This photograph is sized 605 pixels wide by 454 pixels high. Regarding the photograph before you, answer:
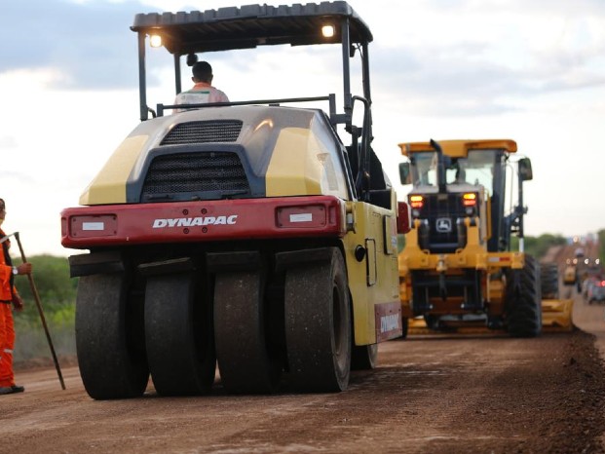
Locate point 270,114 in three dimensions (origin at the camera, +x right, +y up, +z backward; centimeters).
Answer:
(-27, 94, -1052)

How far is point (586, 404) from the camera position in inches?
354

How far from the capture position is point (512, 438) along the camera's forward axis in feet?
23.2

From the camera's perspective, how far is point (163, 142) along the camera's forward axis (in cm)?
1027

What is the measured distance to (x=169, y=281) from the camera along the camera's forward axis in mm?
9915

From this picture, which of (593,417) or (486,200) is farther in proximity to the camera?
(486,200)

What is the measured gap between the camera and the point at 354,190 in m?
11.4

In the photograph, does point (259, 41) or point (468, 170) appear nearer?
point (259, 41)

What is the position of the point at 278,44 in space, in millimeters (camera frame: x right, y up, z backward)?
(-246, 1845, -12663)

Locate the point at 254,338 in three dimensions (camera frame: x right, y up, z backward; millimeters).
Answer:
(-369, -862, -9693)

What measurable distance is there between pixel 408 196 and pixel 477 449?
649 inches

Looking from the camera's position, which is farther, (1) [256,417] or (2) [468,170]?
(2) [468,170]

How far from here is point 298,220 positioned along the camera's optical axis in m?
9.45

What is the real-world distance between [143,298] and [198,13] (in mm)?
3090

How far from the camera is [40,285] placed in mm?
31145

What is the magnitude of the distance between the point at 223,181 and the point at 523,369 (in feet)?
15.5

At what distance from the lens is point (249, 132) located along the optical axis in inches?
400

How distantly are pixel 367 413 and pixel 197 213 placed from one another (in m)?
2.21

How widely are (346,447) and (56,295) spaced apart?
25629 millimetres

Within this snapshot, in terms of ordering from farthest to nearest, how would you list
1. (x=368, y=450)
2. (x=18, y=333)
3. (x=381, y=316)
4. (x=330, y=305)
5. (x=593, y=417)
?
1. (x=18, y=333)
2. (x=381, y=316)
3. (x=330, y=305)
4. (x=593, y=417)
5. (x=368, y=450)

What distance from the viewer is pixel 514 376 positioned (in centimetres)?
1208

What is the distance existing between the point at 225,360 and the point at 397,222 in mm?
3619

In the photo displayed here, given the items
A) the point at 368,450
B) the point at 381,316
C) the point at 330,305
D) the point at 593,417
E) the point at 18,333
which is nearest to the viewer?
the point at 368,450
